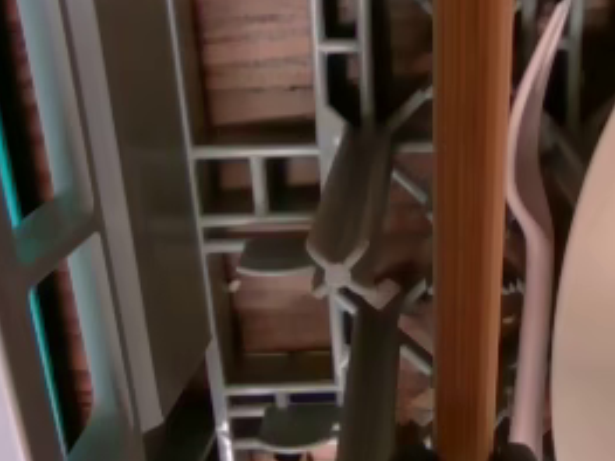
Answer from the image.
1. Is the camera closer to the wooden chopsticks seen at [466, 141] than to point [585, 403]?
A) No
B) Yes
B) Yes
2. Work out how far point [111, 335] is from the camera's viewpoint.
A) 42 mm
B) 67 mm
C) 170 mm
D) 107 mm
C) 170 mm
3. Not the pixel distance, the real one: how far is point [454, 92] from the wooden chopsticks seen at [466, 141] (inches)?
0.2 in
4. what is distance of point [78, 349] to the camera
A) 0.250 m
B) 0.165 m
A) 0.250 m
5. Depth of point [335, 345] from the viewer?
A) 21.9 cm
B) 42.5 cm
A) 21.9 cm
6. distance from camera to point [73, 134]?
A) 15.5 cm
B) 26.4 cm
A) 15.5 cm
